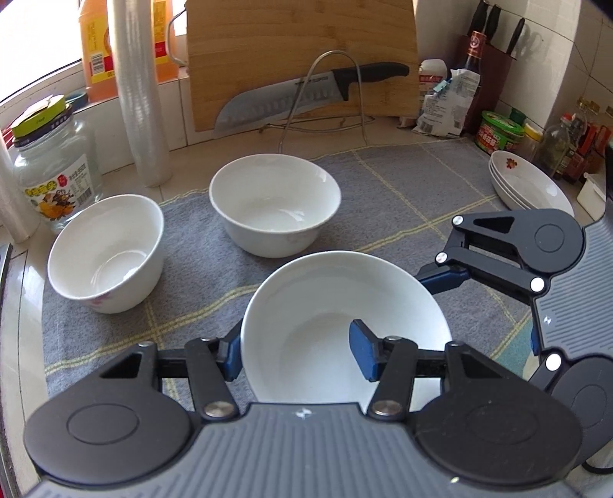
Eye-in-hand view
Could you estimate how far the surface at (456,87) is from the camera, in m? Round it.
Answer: 0.41
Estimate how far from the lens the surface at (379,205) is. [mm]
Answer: 319
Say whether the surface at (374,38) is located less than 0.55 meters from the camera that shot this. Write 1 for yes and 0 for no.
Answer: 1
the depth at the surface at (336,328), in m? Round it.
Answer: 0.16
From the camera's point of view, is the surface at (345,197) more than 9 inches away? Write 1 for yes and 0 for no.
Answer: 1
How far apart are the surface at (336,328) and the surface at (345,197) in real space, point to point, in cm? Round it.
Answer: 20
